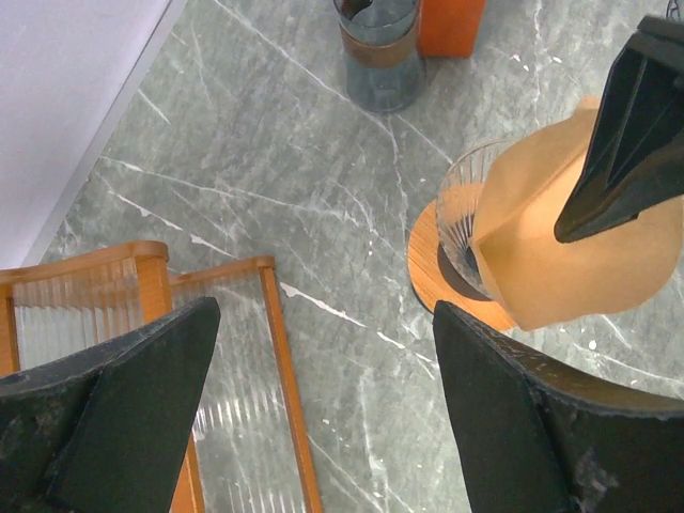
distance from the spot at (361, 351) to the spot at (211, 498), in centimeters? Return JSON.
Answer: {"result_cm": 21.3}
How far from the camera would you say the spot at (92, 267) is, in centimeters? Return JSON.
Answer: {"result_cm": 28.2}
Please determine how far apart the spot at (72, 44) and the spot at (263, 360) are. (Unit: centimeters) Return JSON.
Answer: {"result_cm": 39.4}
Distance from the spot at (92, 267) to the spot at (306, 298), in centimeters? Return JSON.
Answer: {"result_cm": 20.5}
